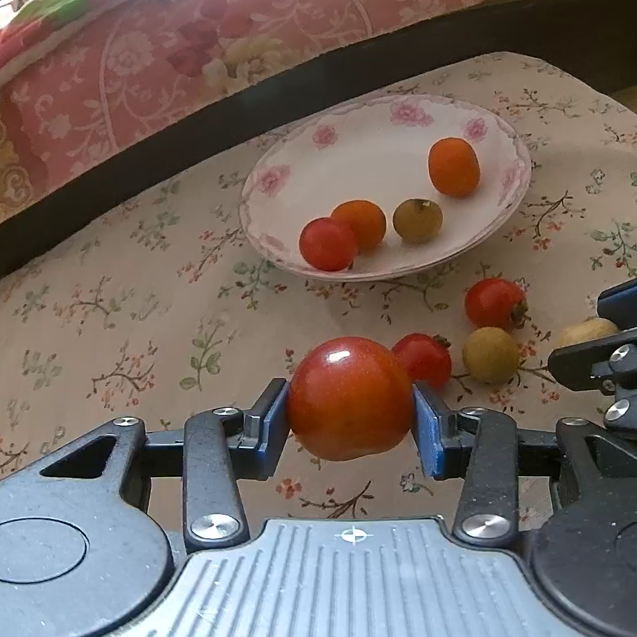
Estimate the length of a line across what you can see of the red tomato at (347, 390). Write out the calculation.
Real span ≈ 3.7 cm
Edge pixels: (335, 338), (362, 456)
Apparent span = √((362 - 335)² + (456 - 338)²) = 121 px
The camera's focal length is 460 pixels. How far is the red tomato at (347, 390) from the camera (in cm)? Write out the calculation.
Distance from the camera = focal length · real span / apparent span = 460 · 3.7 / 121 = 14.1 cm
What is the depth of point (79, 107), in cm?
32.9
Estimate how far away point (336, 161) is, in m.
0.331
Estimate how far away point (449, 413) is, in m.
0.116
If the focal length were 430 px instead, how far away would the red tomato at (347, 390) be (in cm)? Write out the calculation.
Distance from the camera = focal length · real span / apparent span = 430 · 3.7 / 121 = 13.1 cm
